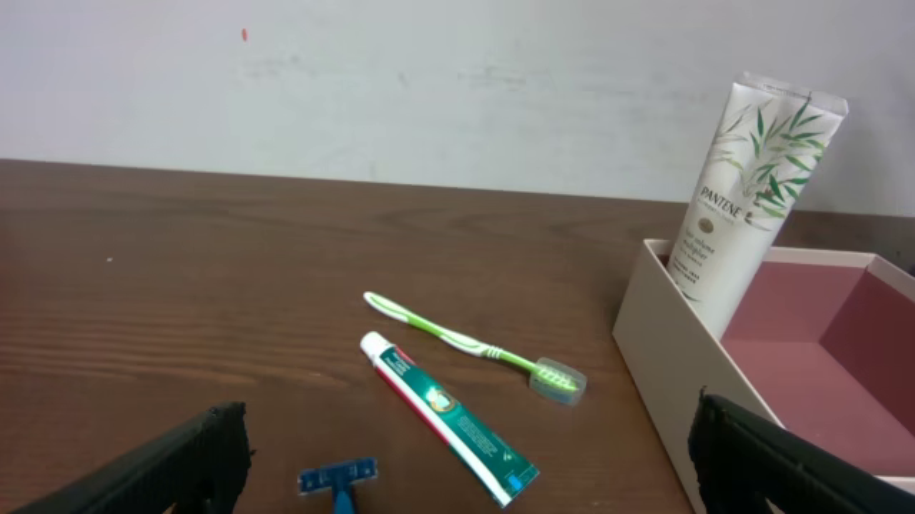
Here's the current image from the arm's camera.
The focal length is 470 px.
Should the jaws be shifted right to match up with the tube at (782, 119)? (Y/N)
Y
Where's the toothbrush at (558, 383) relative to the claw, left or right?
right
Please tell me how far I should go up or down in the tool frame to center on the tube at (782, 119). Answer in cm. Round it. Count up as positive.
3
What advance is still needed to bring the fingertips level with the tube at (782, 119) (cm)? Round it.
18
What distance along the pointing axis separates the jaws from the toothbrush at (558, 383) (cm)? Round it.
18
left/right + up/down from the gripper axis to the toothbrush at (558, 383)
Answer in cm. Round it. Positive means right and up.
[7, -14]
